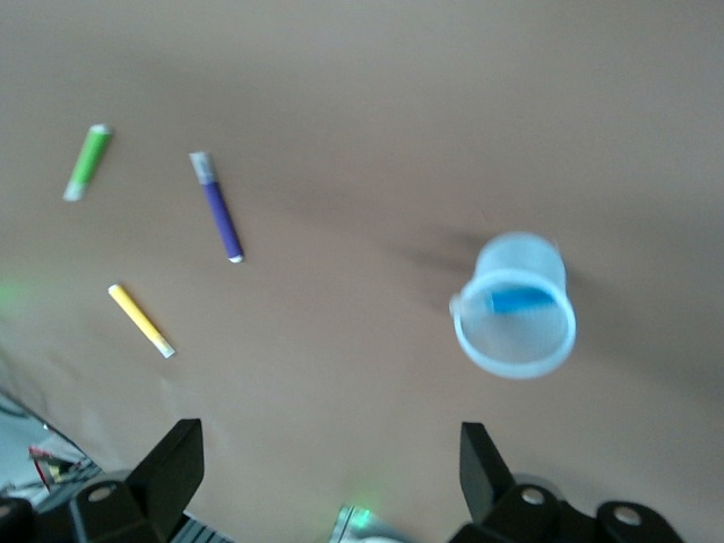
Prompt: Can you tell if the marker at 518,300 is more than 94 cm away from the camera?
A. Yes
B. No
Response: B. No

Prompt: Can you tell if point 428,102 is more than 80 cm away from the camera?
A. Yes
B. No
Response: B. No

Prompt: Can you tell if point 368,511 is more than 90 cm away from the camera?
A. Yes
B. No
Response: B. No

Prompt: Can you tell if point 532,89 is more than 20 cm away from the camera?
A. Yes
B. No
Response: A. Yes

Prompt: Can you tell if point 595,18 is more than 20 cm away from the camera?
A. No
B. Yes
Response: B. Yes

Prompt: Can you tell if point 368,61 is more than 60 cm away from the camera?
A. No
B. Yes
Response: A. No

